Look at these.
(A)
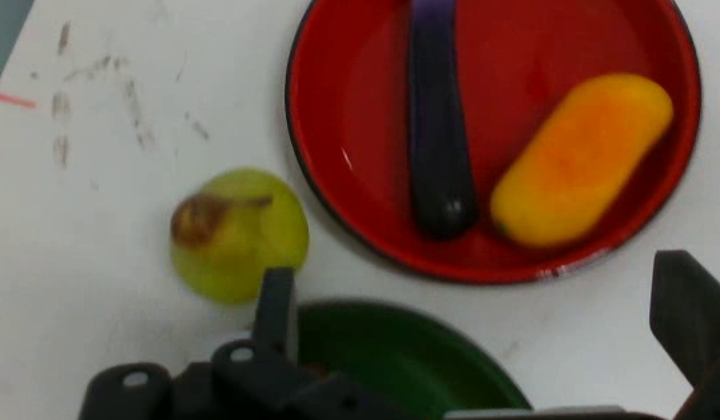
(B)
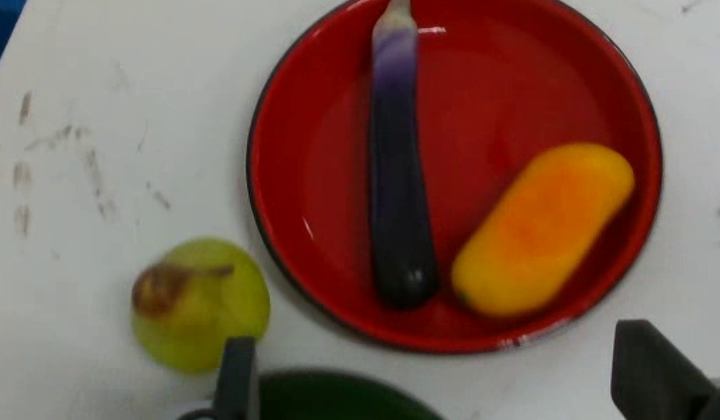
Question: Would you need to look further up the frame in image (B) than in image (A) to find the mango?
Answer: no

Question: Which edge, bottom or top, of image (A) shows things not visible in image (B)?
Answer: bottom

